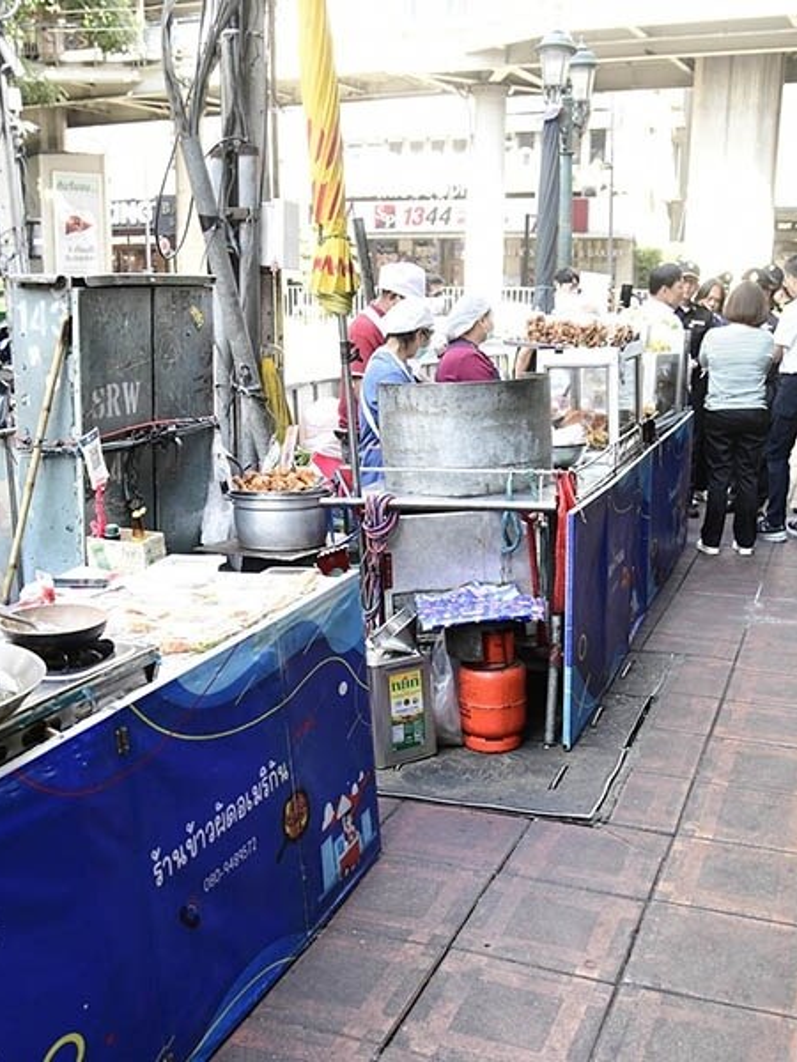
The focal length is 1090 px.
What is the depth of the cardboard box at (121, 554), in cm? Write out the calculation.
Edges: (86, 553), (166, 548)
True size ≈ 39.7 cm
Size in the image = sqrt((166 - 86)^2 + (553 - 548)^2) = 80 px
Distance = focal length * true size / size in the image = 1090 * 39.7 / 80 = 540.9 cm
